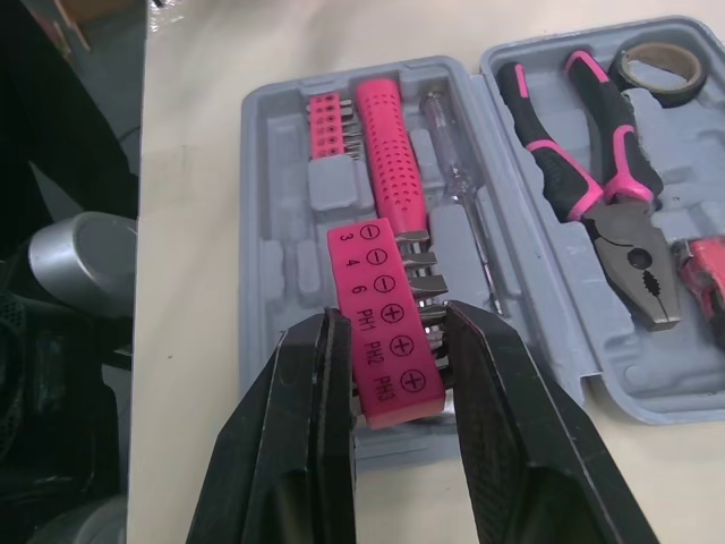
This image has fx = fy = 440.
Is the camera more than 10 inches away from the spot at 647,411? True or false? False.
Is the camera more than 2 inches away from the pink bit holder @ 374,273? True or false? True.
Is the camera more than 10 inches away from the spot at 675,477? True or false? False.
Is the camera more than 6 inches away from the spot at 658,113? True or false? True.
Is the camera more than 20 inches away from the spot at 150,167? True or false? False.
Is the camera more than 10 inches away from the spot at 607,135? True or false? False.
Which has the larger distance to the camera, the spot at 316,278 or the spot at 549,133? The spot at 549,133.
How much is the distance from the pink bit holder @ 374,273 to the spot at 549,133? 6.5 inches.
